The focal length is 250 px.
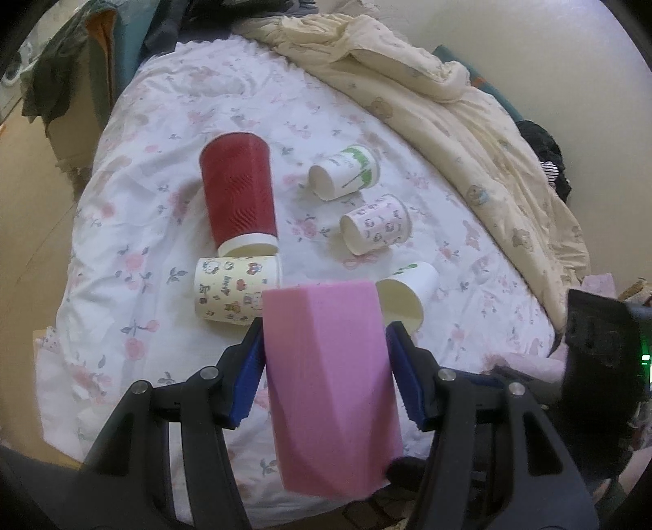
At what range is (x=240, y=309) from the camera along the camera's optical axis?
0.604ft

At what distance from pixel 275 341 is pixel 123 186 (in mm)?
251

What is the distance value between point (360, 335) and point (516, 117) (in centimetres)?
126.3

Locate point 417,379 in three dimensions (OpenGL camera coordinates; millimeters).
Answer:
(31, -40, -76)

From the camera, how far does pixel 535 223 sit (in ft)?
1.718

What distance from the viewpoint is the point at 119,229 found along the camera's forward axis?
18.5 centimetres

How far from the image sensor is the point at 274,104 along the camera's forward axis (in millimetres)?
391

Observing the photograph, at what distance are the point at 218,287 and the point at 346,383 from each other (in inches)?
5.20

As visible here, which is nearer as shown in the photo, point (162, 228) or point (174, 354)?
point (174, 354)

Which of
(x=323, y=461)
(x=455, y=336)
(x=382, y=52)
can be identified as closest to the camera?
(x=323, y=461)

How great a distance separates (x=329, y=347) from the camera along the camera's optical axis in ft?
0.295

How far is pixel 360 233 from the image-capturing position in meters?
0.281

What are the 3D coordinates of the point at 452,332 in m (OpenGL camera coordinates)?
(0.178, -0.101, -0.317)

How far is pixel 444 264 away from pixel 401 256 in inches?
3.50

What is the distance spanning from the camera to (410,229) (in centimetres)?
30.0

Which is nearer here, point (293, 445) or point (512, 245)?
point (293, 445)

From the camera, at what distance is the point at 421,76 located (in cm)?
44.4

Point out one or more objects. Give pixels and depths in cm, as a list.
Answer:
- faceted pink plastic cup [330, 383]: 8.4 cm
